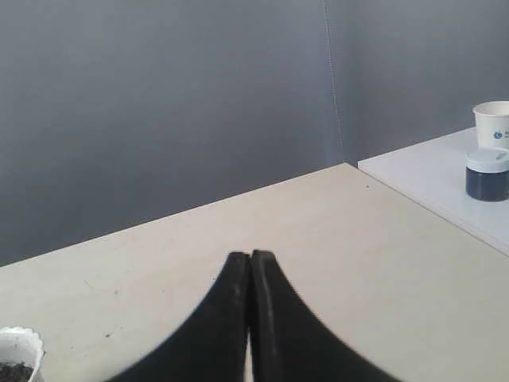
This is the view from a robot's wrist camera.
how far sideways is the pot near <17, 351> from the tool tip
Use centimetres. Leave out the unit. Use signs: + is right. -20.8
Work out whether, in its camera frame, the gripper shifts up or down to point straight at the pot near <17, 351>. down
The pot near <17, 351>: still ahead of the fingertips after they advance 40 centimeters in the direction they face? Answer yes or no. No
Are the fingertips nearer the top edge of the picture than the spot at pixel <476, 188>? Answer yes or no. No
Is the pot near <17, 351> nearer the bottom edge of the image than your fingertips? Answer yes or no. Yes
